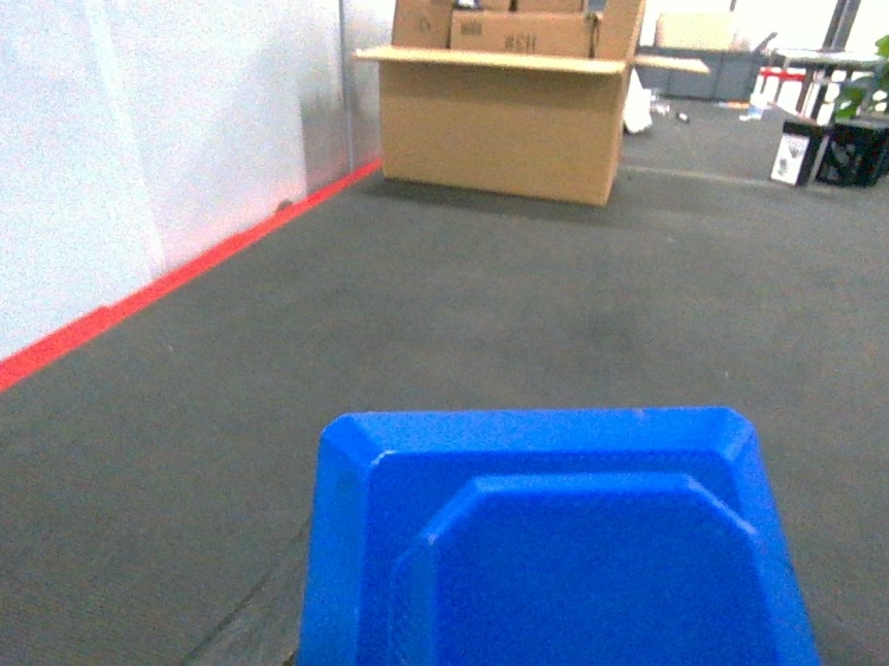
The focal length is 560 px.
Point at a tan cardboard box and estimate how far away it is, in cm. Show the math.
Position in the image: (477, 31)
Edges: (451, 27), (592, 36)
Apparent size = √((592 − 451)² + (36 − 27)²) = 141 px
Actual size ≈ 25.3 cm
Distance from the camera = focal length × actual size / apparent size = 560 × 25.3 / 141 = 100.5 cm
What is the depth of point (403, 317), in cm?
65.9
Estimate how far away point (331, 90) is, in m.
1.084
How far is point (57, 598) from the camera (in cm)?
33.8
